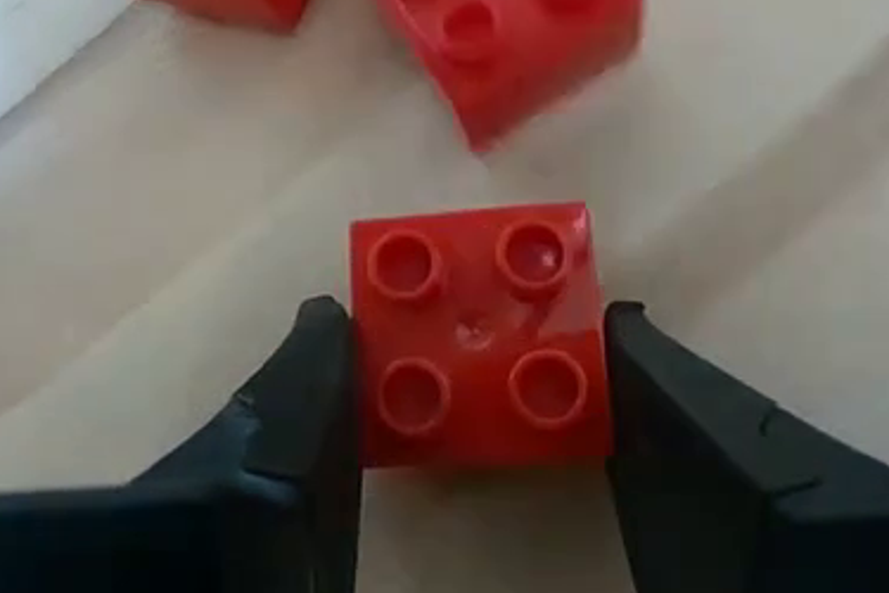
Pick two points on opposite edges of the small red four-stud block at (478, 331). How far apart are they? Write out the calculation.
Real size: about 3.1 cm
Edges: (469, 209), (490, 467)
Size in the image = sqrt((490 - 469)^2 + (467 - 209)^2) = 259 px
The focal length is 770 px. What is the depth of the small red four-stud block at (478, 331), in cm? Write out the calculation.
Distance from the camera = focal length * real size / size in the image = 770 * 3.1 / 259 = 9.2 cm
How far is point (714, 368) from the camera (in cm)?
8.4
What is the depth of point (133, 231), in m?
0.128
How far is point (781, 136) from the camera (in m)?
0.111
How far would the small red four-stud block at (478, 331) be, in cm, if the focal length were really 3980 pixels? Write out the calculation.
Distance from the camera = focal length * real size / size in the image = 3980 * 3.1 / 259 = 47.6 cm
